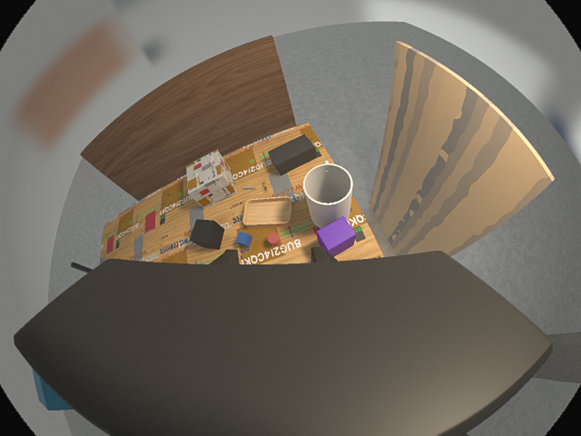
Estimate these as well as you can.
camera image wise should i go up or down to be aiming at the block at (292, 154) up
Along the tool's pointing axis, how far past the tip is the cylinder at (273, 239), in inches? Digits only. 10.8
Would the gripper have to move left or right to meet the cylinder at (273, 239)? left
Left or right of the gripper: the block at (337, 236)? right
In which direction and by how much should the end effector translate sideways to align with the cube at (207, 233), in inches? 6.5 left
